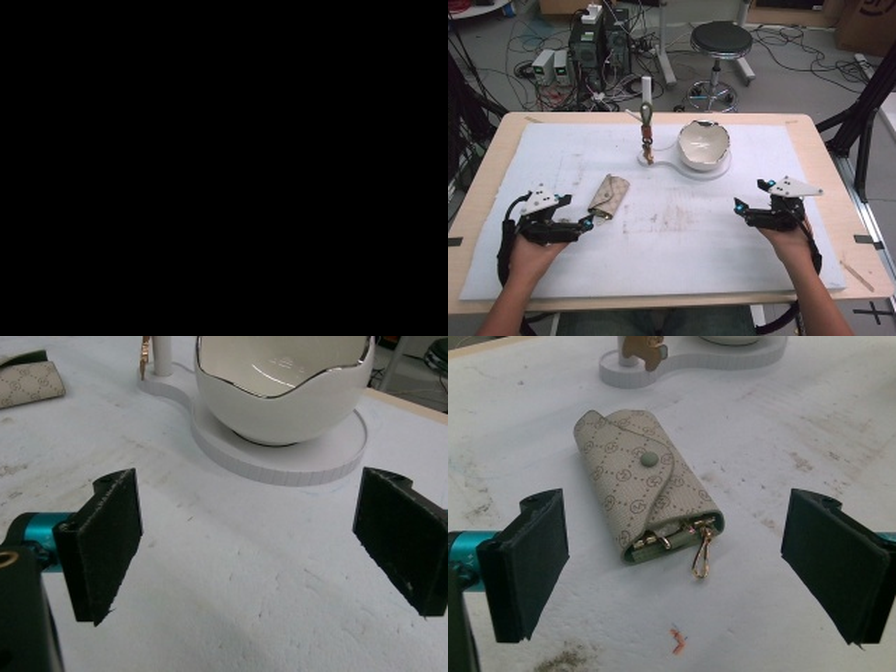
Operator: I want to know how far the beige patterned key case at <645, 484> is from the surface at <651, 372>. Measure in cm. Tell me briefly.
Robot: ~17.5 cm
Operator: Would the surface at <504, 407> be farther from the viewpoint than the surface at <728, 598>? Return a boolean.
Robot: True
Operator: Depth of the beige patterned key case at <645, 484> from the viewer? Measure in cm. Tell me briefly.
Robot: Looks like 16.6 cm.
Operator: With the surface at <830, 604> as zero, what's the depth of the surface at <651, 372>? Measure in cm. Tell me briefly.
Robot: About 20.9 cm further away.
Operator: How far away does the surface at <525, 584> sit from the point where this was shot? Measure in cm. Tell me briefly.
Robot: The camera is 7.1 cm from the surface at <525, 584>.
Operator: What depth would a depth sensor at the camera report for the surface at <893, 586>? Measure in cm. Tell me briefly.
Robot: I'd say 7.2 cm.
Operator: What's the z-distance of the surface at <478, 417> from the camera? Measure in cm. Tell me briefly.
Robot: Roughly 24.1 cm from the viewpoint.
